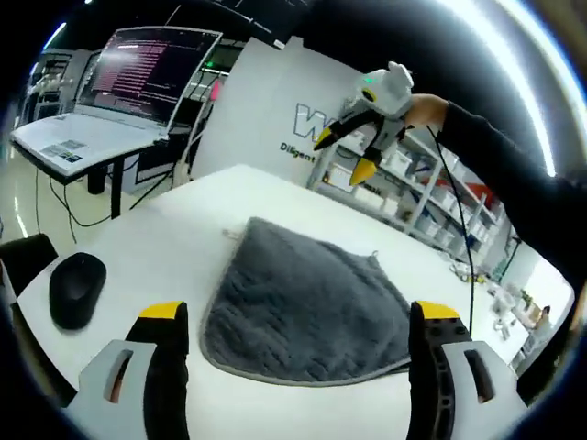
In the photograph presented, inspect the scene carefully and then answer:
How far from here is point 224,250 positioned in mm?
300

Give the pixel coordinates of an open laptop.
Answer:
(110, 101)

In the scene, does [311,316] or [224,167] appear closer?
[311,316]

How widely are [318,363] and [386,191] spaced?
3.53 meters

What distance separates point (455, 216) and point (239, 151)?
3.98m

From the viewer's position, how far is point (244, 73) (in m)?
2.33

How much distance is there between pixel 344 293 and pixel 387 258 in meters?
0.38

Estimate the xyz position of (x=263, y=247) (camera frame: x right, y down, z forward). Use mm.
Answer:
(-62, 51, 357)

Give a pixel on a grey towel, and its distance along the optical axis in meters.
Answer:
[307,316], 0.239 meters

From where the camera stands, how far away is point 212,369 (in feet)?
0.40

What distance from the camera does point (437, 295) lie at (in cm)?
48.9

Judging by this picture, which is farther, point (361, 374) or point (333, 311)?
point (333, 311)

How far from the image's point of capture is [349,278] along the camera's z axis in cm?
38.0

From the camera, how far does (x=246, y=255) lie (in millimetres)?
308

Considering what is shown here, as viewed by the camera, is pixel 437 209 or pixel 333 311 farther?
pixel 437 209

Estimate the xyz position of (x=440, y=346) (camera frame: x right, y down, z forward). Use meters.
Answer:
(0.062, 0.055, 0.052)

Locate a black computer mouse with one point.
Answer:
(76, 289)

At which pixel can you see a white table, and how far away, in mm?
(174, 243), 253 mm

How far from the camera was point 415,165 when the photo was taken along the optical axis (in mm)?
3050

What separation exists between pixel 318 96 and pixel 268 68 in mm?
941

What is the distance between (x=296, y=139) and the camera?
283.0 centimetres
